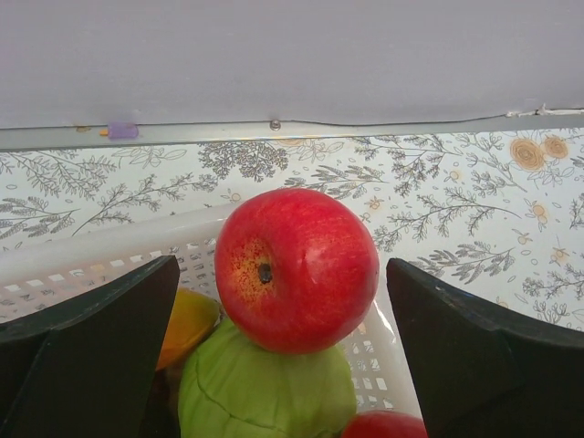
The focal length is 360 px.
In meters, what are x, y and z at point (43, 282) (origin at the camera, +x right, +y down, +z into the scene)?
(-0.127, 0.032, 0.187)

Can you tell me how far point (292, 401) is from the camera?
0.16 metres

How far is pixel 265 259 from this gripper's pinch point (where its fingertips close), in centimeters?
0.9

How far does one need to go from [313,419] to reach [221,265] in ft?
0.27

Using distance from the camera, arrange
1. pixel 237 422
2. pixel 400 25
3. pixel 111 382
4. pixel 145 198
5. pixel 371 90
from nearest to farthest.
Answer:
pixel 111 382
pixel 237 422
pixel 400 25
pixel 145 198
pixel 371 90

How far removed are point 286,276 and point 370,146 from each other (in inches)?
9.75

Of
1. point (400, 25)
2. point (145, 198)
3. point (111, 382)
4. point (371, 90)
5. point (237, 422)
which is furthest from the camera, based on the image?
point (371, 90)

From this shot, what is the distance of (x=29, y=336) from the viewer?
0.07 meters

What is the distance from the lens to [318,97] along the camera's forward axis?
1.133 feet

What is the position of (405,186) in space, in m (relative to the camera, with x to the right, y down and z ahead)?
(0.117, -0.035, 0.346)

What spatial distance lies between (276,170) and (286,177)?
1.2 centimetres

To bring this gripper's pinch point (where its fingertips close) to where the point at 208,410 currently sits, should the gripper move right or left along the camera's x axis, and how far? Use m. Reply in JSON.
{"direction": "left", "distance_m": 0.034}

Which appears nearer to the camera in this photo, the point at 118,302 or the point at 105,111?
the point at 118,302

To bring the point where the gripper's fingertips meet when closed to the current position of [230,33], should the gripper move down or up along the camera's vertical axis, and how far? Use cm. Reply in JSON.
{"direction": "up", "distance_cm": 15.8}

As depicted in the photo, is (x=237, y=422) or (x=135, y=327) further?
(x=237, y=422)

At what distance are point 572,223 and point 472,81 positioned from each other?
0.18 meters

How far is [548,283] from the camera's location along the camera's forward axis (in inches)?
13.12

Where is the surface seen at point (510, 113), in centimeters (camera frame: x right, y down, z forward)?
(26.5, -12.8, 41.5)

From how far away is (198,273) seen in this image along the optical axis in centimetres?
22.8

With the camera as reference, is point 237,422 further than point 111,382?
Yes

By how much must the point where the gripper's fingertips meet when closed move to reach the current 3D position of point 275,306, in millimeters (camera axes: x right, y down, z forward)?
(-3, 17, 0)

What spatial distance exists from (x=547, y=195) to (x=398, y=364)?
0.976 feet

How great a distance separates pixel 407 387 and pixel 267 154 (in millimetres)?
228

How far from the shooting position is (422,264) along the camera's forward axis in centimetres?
32.1

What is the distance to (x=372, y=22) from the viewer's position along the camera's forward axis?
27.0cm

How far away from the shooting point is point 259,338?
0.16 m

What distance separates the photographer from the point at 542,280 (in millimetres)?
333
